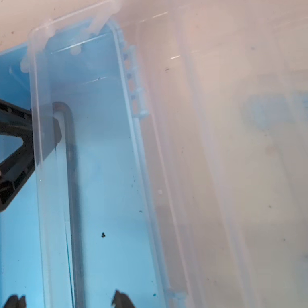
Prompt: Is the camera more than 10 cm away from the surface at column 222, row 213? True or false?
Response: True

Prompt: What distance separates the surface at column 176, row 48 from the black hex key at column 73, row 207? Use a full sentence.
Response: Taking depth into account, the surface at column 176, row 48 and the black hex key at column 73, row 207 are 16.8 cm apart.

Prompt: What's the distance to the black hex key at column 73, row 207 from the camera position? Use a full sentence.
Response: The camera is separated from the black hex key at column 73, row 207 by 23.5 cm.

Prompt: What's the camera depth reading for the surface at column 222, row 64? Use a full sentence.
Response: The surface at column 222, row 64 sits 26.5 cm from the camera.

Prompt: Find the distance between the surface at column 122, row 211 and the camera. Use a full sentence.
Response: From the look of it, the surface at column 122, row 211 is 23.3 cm from the camera.

Prompt: Please report the distance between the lens and the surface at column 78, row 186. Use a full sentence.
Response: The surface at column 78, row 186 appears at a camera distance of 24.0 cm.

